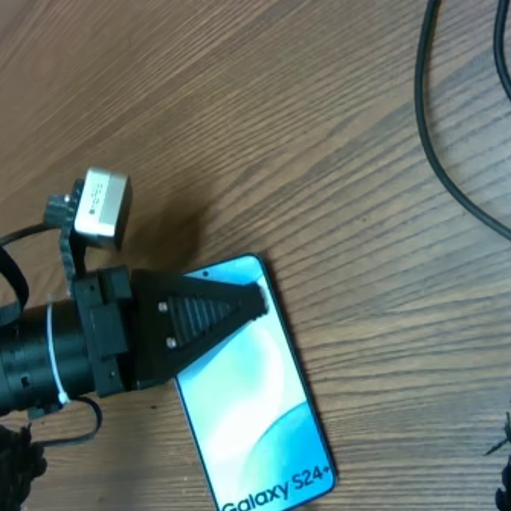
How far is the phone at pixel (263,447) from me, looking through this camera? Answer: About 31.9 centimetres
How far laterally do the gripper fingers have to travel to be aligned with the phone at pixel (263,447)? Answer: 0.7 centimetres to the left
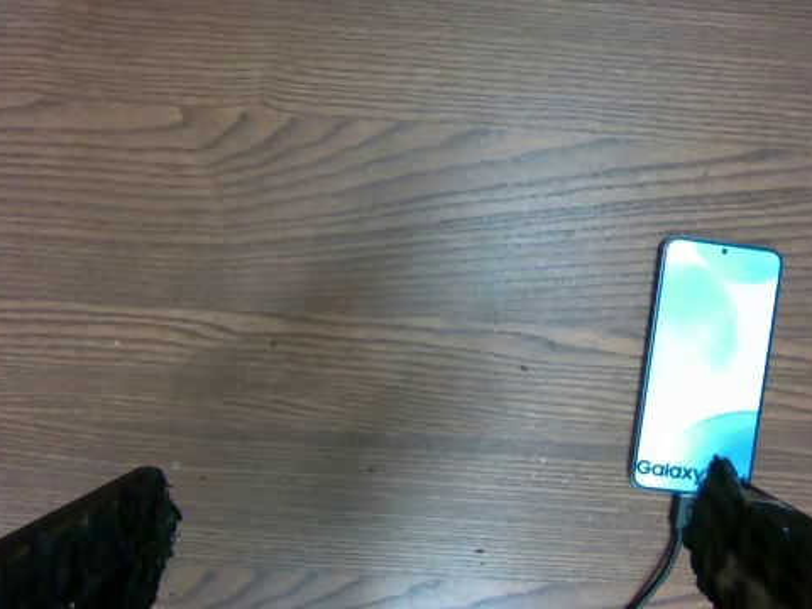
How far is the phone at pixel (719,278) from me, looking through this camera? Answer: About 33.8 centimetres
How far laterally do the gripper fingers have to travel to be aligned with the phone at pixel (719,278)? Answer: 17.3 centimetres to the right
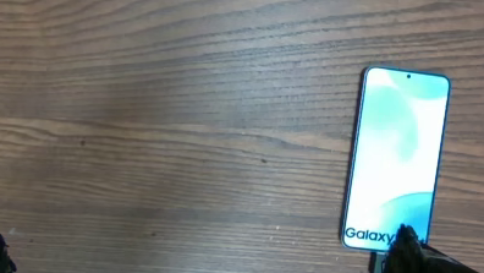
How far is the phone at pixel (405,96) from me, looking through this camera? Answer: About 33.8 centimetres
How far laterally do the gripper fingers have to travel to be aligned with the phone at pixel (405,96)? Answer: 17.2 centimetres to the right
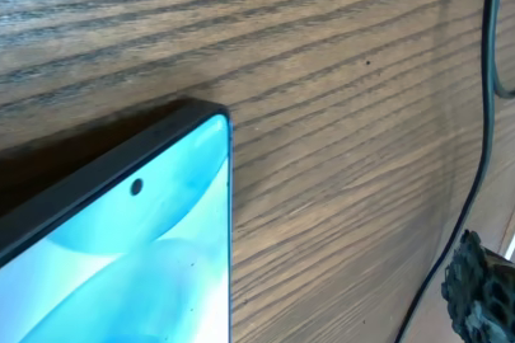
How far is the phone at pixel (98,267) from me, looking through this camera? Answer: About 8.3 centimetres
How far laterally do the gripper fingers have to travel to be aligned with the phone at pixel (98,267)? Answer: 3.1 centimetres to the left
